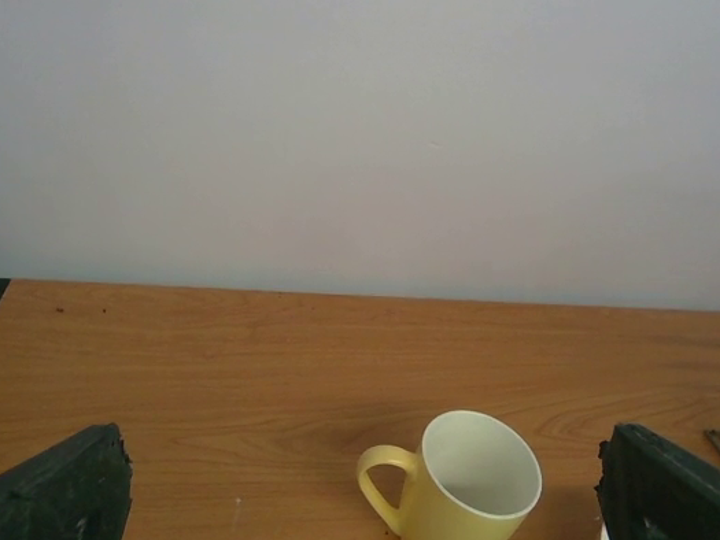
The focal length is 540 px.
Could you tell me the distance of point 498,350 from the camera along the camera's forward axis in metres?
0.606

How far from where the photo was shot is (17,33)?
1.389 feet

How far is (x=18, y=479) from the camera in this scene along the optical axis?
0.070m

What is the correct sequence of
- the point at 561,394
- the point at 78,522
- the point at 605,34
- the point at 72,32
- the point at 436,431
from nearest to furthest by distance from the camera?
1. the point at 78,522
2. the point at 436,431
3. the point at 72,32
4. the point at 605,34
5. the point at 561,394

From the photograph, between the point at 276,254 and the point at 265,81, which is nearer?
the point at 265,81

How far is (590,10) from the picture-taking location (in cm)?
49.3

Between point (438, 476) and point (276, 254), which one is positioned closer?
point (438, 476)

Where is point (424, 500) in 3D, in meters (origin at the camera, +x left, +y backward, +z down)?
(-0.041, -0.344, 0.148)

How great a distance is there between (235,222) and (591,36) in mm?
397

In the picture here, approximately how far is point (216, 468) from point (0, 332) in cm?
24.2

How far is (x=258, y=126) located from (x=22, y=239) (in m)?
0.265

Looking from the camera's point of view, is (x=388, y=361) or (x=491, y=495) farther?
(x=388, y=361)

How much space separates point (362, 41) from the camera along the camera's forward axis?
0.474 metres

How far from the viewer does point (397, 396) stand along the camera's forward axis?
0.518 meters

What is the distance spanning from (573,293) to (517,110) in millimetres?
289

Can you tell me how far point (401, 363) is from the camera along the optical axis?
557 mm

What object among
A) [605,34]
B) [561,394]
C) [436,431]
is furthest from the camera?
[561,394]

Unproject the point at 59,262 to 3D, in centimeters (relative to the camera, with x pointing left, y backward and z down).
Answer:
(31.3, -55.3, -0.8)

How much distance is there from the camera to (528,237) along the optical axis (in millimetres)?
644

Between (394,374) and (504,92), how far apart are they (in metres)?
0.301

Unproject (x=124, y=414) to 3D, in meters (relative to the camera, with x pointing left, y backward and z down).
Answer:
(0.194, -0.440, 0.119)

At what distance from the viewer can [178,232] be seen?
1.826 feet

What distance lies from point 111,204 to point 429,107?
0.327 metres
